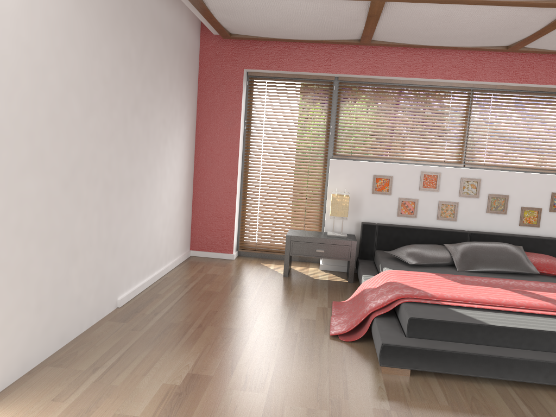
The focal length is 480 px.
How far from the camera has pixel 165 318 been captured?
344 centimetres

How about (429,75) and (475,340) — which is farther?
(429,75)

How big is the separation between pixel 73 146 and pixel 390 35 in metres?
2.96

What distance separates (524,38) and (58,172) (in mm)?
3921

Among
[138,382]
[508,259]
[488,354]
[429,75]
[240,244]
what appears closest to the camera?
[138,382]

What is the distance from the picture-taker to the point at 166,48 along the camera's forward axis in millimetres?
4223

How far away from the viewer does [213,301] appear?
3905 mm

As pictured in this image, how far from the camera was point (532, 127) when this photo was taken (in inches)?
202

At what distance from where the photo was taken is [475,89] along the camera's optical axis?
517 centimetres

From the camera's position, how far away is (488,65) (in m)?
4.94

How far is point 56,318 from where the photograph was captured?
2.78 metres

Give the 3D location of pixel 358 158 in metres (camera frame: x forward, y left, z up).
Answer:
(5.33, -0.89, 0.56)

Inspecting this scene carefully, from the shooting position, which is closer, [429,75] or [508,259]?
[508,259]

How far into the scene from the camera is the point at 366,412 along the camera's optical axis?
236 cm

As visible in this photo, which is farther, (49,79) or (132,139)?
(132,139)

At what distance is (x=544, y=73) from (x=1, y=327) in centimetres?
517

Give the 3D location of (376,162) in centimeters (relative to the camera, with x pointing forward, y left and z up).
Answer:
(506, -103, 48)

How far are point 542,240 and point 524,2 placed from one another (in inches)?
97.8

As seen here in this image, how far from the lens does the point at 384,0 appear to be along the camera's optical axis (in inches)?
135

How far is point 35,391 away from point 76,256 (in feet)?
2.78

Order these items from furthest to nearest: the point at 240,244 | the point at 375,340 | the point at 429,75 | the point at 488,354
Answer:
the point at 240,244 > the point at 429,75 > the point at 375,340 > the point at 488,354

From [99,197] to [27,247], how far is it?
0.79 meters

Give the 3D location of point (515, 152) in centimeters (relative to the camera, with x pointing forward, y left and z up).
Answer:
(518, -255, 60)
